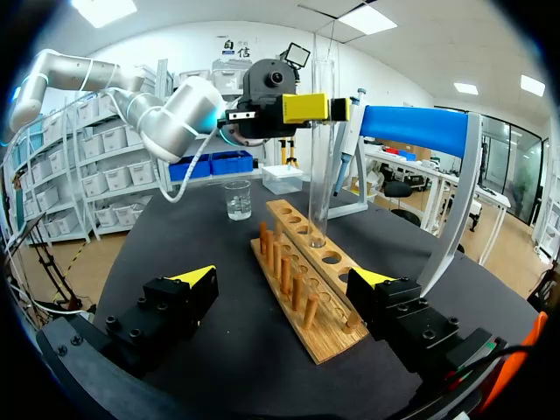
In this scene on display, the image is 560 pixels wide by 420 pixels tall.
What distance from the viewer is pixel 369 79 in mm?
2567

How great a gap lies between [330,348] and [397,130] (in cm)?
32.5

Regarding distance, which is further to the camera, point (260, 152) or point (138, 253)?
point (260, 152)

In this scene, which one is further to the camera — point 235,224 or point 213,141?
point 213,141

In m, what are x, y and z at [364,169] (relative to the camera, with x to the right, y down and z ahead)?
(0.204, -0.089, 0.431)

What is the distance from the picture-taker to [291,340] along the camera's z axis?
0.548ft

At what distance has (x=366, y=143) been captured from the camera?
6.952 feet

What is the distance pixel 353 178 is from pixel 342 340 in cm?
231.4

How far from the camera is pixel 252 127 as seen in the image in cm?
22.2

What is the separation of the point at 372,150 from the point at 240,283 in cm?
219.4

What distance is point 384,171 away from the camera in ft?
9.675

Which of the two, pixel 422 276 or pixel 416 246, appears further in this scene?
pixel 416 246

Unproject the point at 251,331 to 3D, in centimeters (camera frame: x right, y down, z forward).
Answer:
(-3.8, 15.0, 17.9)

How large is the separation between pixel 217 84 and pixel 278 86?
5.632ft

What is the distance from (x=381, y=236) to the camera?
1.178 feet

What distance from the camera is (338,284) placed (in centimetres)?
14.6

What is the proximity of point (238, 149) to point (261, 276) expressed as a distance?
222.4cm

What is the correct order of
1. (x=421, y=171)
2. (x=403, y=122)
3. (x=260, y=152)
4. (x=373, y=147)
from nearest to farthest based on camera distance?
(x=403, y=122)
(x=421, y=171)
(x=373, y=147)
(x=260, y=152)

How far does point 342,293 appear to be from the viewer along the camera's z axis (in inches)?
5.48

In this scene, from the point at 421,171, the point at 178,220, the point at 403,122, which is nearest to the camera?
the point at 403,122

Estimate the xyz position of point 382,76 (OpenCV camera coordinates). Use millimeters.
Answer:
(1980, -2562, 2636)

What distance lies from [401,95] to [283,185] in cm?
426.7

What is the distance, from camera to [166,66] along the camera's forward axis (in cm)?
112.2
